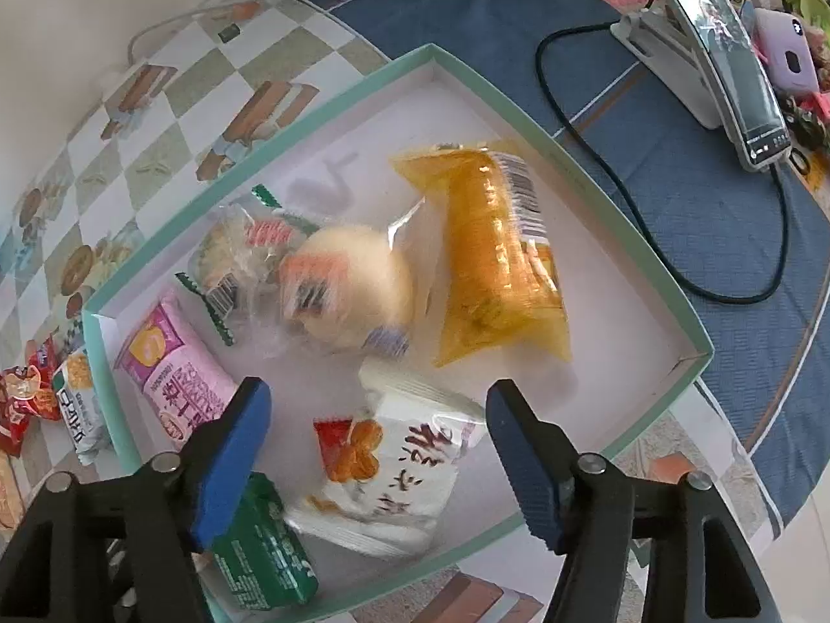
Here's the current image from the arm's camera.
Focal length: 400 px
Query: Tell me the width of the round bun near column 349, row 285 in the real world. Give it in centimetres.
Result: I'd put it at 5.7 cm.
Query: distance camera the round bun near column 349, row 285
Give it in centimetres.
Result: About 15.8 cm.
Query: Compute the norm of the vector from the green packet near column 265, row 554 to the round bun near column 349, row 285. Give it in centimetres.
Result: 13.8 cm
Query: Quick one: depth of the green packet near column 265, row 554 in centimetres?
Result: 15.4 cm, roughly.
